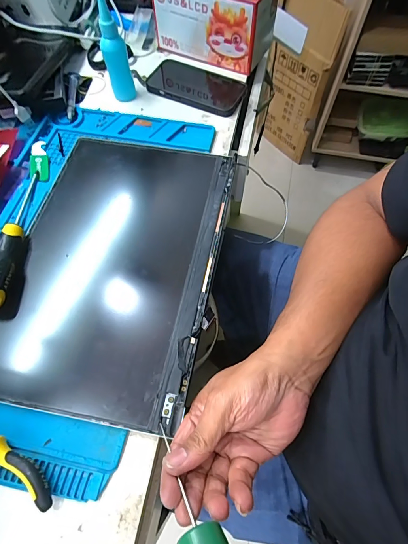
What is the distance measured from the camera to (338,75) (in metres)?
1.162

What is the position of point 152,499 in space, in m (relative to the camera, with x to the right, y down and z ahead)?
(-0.047, 0.211, 0.263)

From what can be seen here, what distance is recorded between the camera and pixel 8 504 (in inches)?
9.83

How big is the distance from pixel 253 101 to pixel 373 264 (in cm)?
36.6

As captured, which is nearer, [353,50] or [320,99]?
[353,50]

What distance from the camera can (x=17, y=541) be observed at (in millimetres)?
235

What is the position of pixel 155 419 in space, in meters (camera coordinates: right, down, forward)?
(-0.045, 0.139, 0.274)

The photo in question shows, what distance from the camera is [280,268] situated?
54.7 cm

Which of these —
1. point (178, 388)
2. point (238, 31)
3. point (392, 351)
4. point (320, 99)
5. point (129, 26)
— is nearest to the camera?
point (392, 351)

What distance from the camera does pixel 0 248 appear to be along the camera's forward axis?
1.125ft

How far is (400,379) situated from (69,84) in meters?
0.613

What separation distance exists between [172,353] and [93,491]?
13.5 cm

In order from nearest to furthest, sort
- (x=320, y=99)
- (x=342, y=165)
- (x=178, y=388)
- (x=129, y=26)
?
(x=178, y=388) → (x=129, y=26) → (x=320, y=99) → (x=342, y=165)

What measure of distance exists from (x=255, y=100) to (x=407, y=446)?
1.732 ft

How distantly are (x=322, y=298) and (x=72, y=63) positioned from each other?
0.599 meters

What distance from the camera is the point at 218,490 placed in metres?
0.225

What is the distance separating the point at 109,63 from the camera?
19.06 inches

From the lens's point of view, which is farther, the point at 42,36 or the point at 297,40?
the point at 297,40

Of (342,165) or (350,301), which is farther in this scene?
(342,165)

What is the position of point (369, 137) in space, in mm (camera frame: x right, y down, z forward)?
(658, -511, 1284)

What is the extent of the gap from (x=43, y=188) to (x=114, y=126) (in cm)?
14.4

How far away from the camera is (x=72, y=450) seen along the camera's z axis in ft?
0.879

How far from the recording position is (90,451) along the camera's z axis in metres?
0.267
